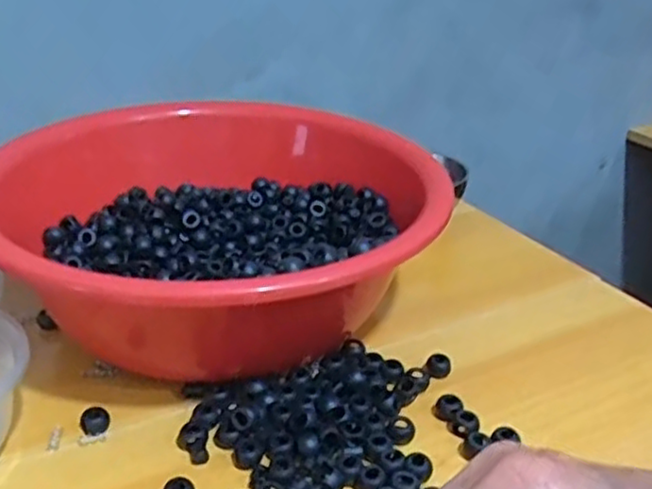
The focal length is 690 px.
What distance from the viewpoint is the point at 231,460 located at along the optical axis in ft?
1.35

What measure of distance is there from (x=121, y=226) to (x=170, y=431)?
0.698 feet

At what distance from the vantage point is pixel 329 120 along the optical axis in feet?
2.04

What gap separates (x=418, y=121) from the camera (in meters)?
0.96

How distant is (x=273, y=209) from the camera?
609 millimetres

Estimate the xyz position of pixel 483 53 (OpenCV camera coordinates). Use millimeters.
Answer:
(202, -245, 881)

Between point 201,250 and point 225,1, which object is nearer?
point 201,250

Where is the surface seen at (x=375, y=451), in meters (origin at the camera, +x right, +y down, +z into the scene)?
(0.029, 0.124, 0.411)

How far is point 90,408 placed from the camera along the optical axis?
441mm

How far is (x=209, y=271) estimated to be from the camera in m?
0.53

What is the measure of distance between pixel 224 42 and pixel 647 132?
60.3cm

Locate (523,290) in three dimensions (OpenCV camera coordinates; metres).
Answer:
(0.181, 0.042, 0.632)

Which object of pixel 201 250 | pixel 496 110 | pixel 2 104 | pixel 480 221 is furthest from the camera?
pixel 496 110

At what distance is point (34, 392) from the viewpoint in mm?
466

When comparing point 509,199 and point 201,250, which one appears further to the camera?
point 509,199

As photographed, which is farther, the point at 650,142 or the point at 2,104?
the point at 650,142

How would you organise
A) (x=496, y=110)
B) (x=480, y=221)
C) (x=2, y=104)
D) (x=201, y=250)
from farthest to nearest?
(x=496, y=110) > (x=480, y=221) > (x=2, y=104) > (x=201, y=250)

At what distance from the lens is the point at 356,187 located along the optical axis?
62.0 centimetres

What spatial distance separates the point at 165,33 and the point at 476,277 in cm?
39.3

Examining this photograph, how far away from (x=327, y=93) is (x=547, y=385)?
1.670 feet

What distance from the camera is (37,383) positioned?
47.4 centimetres

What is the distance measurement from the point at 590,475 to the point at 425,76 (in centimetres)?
76.5

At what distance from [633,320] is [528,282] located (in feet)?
0.35
